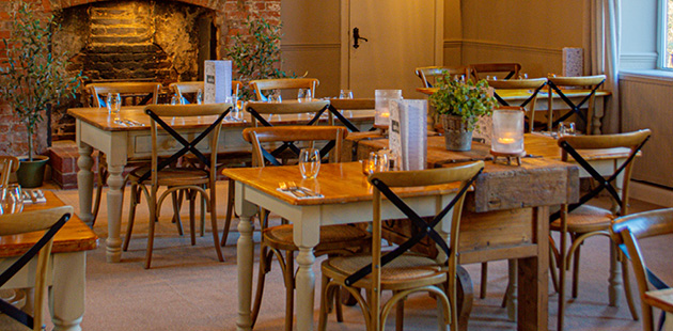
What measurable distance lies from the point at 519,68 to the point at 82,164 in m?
4.19

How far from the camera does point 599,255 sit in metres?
4.94

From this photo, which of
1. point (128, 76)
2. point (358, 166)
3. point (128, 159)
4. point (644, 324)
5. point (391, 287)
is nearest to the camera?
point (644, 324)

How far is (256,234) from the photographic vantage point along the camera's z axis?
5.58 metres

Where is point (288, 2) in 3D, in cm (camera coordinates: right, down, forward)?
(-51, -175, 898)

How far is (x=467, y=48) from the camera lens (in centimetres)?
970

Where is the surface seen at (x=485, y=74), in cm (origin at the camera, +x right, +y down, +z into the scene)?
(159, -98, 895)

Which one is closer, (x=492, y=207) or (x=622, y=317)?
(x=492, y=207)

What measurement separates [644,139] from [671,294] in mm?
1717

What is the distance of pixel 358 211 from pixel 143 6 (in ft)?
17.8

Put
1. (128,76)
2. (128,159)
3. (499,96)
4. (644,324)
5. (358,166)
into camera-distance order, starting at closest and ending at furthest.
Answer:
(644,324) < (358,166) < (128,159) < (499,96) < (128,76)

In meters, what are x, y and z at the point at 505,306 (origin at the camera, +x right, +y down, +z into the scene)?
(0.81, 0.68, 4.02)

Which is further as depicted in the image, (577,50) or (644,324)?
(577,50)

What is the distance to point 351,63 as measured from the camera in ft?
30.3

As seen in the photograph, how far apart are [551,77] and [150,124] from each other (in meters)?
3.20

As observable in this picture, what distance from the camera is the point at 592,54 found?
22.4ft

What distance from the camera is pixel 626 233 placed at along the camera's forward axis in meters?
2.13

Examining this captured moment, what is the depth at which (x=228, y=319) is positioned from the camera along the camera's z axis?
3.84 meters

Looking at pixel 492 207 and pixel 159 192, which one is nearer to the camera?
pixel 492 207

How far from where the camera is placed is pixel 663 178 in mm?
6348

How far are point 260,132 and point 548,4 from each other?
4.86 meters

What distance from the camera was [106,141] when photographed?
4.77 m

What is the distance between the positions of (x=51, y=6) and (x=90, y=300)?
3.65 metres
